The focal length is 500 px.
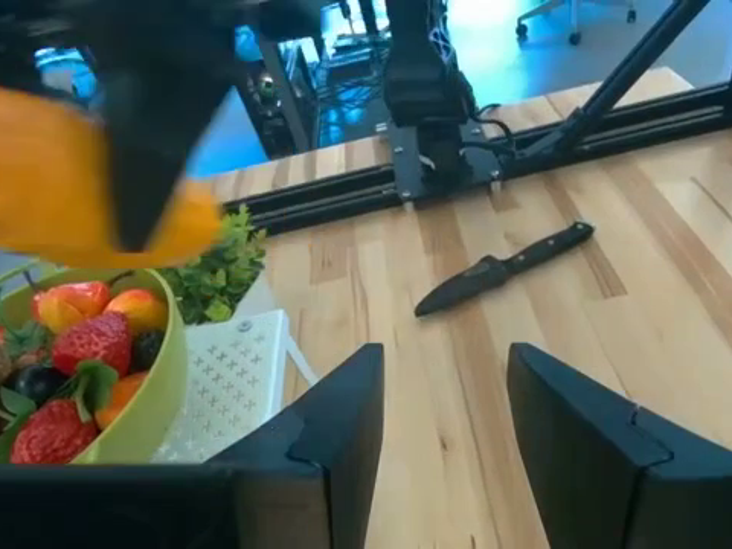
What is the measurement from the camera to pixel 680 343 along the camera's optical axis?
380mm

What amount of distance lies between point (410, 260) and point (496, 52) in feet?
9.280

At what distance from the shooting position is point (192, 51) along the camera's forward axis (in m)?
0.162

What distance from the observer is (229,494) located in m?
0.035

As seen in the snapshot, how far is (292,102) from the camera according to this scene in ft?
6.265

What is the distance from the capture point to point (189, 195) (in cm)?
20.9

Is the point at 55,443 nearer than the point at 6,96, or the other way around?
the point at 6,96

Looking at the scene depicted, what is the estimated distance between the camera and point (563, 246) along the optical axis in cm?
48.1

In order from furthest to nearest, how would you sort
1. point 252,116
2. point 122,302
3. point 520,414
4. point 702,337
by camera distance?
point 252,116 > point 702,337 > point 122,302 > point 520,414

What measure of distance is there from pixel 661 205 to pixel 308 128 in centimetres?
180.4

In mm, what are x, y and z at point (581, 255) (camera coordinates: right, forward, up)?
(217, 478, 19)

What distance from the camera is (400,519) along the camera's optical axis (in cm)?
34.8

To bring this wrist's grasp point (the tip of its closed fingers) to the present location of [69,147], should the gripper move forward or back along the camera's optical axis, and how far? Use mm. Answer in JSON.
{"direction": "forward", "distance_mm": 50}

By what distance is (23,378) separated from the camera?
0.230 m

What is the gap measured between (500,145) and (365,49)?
243.8 cm

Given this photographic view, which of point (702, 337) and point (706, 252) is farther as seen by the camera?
point (706, 252)

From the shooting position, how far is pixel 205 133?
186 millimetres

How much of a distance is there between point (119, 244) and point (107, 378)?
3.16 inches

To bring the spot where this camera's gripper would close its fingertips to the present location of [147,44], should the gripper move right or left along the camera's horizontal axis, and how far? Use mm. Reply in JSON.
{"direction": "left", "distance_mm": 85}

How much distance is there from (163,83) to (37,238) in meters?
0.062

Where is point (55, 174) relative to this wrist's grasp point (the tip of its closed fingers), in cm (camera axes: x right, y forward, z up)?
(-11.2, 4.7, 5.0)

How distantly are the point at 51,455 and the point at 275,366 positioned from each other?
118 millimetres

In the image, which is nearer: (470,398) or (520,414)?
(520,414)

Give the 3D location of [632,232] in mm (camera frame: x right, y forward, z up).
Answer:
(272, 481, 43)

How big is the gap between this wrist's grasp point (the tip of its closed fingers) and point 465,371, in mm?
327

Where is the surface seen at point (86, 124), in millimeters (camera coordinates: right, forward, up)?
(-89, 165, 48)

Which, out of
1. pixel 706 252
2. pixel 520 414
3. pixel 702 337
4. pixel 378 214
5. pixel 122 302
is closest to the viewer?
pixel 520 414
